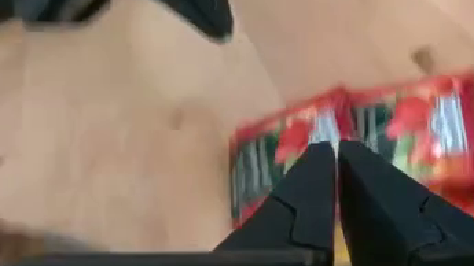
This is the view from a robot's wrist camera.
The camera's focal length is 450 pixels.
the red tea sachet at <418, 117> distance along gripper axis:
4.6 in
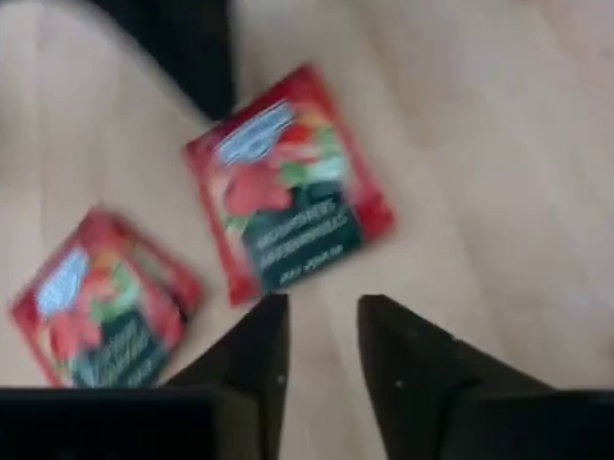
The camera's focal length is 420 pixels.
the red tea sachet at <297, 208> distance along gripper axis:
2.0 in
